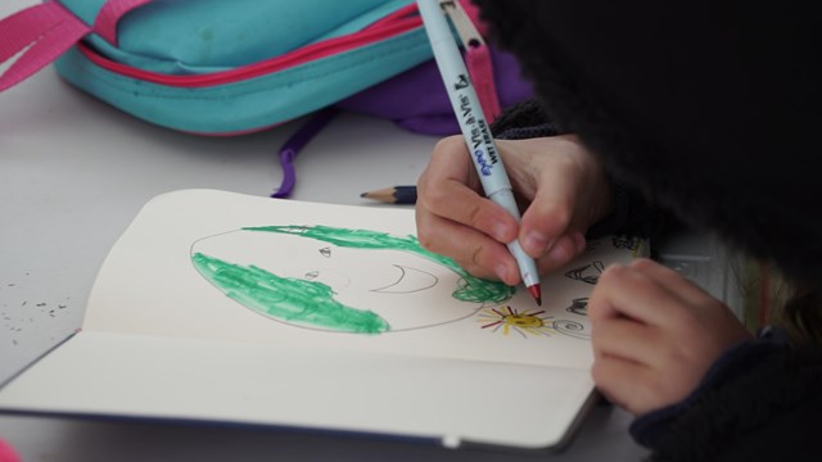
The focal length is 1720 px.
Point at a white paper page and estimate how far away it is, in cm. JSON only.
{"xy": [334, 267], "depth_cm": 69.6}
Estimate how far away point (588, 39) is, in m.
0.52
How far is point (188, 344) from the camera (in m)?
0.63
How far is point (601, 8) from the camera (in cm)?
51.7
